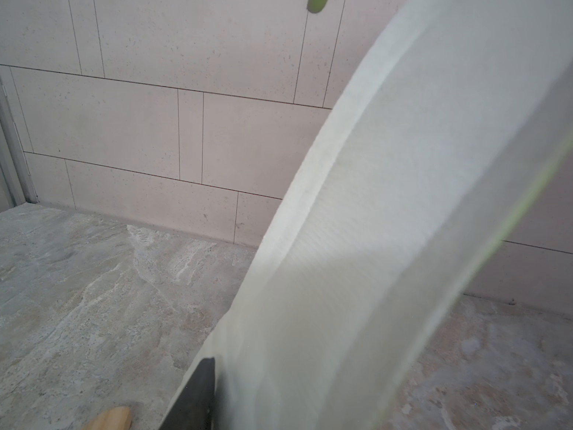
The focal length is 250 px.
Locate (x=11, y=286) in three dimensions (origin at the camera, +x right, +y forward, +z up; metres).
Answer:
(-0.299, 0.226, -0.072)

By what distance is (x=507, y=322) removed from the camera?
33.4 centimetres

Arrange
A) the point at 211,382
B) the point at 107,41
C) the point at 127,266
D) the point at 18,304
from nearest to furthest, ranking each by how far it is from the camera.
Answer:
1. the point at 211,382
2. the point at 18,304
3. the point at 127,266
4. the point at 107,41

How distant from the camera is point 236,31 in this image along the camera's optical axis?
0.300 meters

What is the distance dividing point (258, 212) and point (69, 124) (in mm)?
327

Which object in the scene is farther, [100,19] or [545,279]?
[545,279]

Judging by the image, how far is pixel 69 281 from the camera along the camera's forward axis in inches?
9.77

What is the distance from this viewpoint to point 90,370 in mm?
178

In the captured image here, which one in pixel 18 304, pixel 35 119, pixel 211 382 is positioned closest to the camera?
pixel 211 382

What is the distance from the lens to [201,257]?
0.330m

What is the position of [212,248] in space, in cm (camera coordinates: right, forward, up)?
(-11.1, 35.0, -4.7)

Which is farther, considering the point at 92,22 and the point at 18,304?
the point at 92,22

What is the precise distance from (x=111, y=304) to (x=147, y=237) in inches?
4.97

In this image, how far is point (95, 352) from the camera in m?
0.191

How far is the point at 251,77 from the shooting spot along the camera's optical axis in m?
0.317

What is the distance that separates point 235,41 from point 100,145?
258 millimetres

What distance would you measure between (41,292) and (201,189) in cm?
22.6

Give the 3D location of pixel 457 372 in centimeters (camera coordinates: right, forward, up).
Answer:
(15.8, 25.3, -14.0)

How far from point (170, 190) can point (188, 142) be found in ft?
0.271

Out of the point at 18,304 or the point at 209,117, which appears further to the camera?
the point at 209,117

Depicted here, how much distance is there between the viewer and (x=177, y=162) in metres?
0.365

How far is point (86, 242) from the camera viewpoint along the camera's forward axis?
31.1 cm

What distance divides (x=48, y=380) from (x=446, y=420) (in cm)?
31.6
